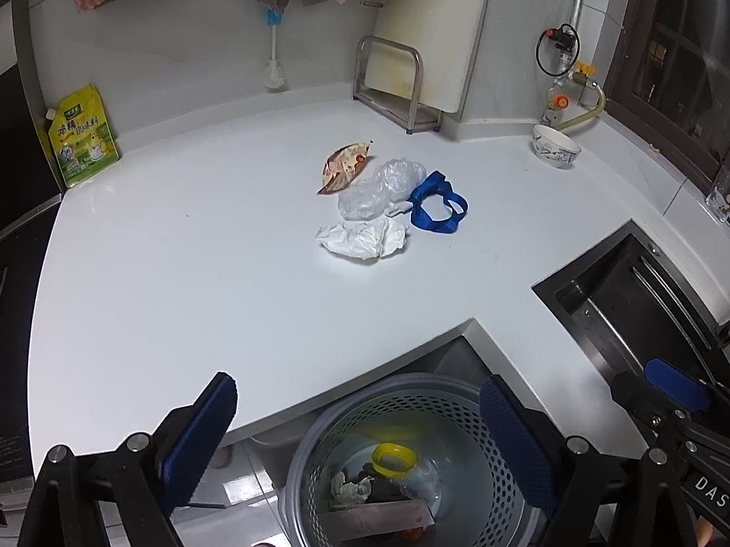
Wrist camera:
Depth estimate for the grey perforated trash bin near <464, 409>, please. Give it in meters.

0.351 m

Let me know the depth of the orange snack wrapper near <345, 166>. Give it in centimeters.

42.7 cm

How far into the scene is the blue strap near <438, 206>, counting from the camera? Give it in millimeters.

420 mm

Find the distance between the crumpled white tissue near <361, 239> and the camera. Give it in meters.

0.338 m

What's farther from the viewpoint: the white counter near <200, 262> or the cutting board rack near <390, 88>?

the cutting board rack

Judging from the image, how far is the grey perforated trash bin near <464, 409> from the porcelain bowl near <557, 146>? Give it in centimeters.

53.5 cm

